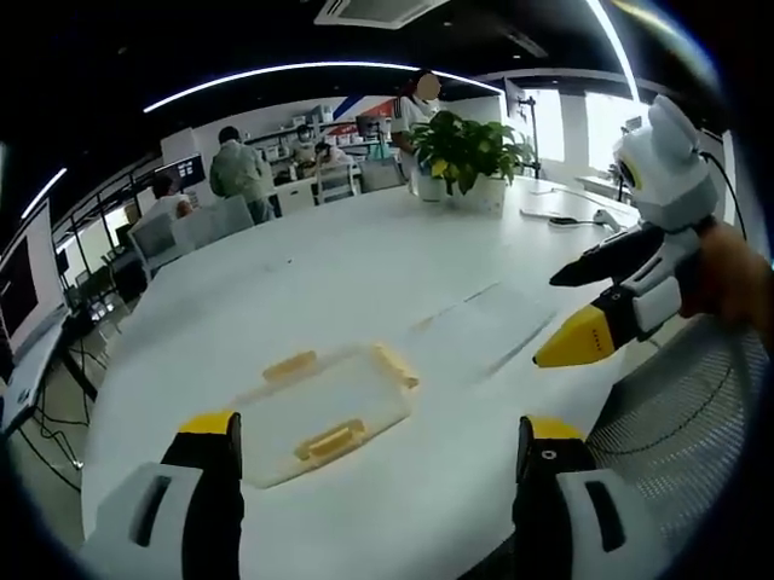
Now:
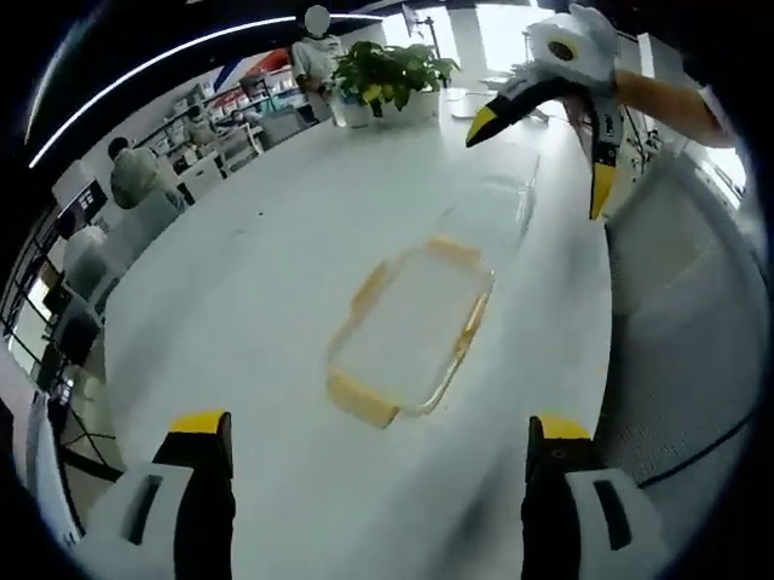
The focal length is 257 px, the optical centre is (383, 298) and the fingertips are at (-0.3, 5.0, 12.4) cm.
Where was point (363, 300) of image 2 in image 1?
[283, 375]
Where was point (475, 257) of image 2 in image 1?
[403, 385]
